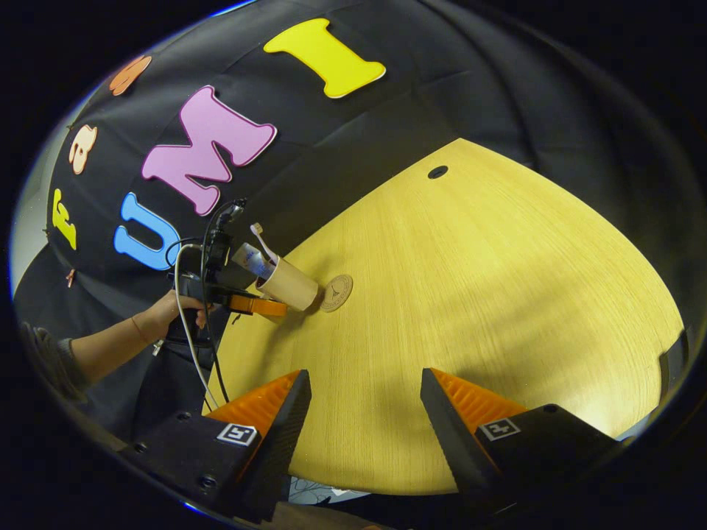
From the lens, the round cork coaster at x=336, y=292 is about 455 mm away.
The camera sees the yellow wooden desktop at x=493, y=294 at a depth of 230 mm.
Point x=322, y=352 appears at a camera distance of 371 mm.
The depth of point x=249, y=135 is 476 mm.
Point x=435, y=182 is at a depth of 467 mm.
In camera coordinates, point x=420, y=179 has a depth of 518 mm.
The direct distance between the yellow wooden desktop at x=493, y=294 and point x=420, y=179 works out to 393 mm.
